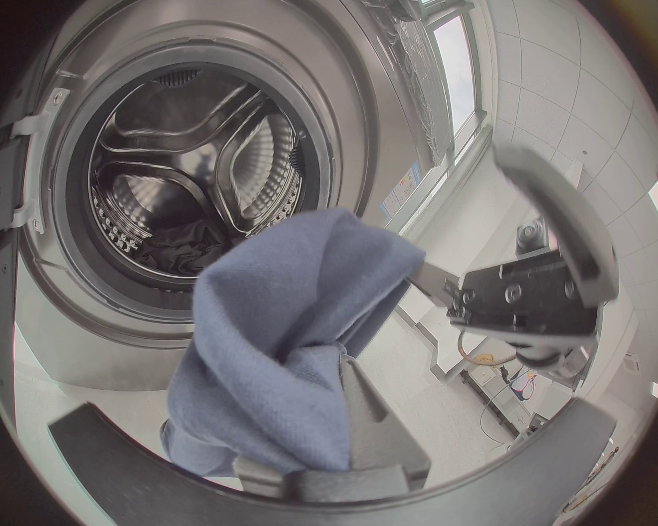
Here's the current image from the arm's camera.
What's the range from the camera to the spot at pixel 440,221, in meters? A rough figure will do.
I'd estimate 2.07 m.
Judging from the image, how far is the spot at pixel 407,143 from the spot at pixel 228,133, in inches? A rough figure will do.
Looks like 14 in.
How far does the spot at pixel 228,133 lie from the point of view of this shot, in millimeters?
The camera is 300 mm from the spot at pixel 228,133.
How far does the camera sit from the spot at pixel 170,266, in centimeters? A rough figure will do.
Approximately 24 cm.
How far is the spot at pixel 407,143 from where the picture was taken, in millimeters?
About 228 mm from the camera.
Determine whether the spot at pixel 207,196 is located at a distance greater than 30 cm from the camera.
Yes
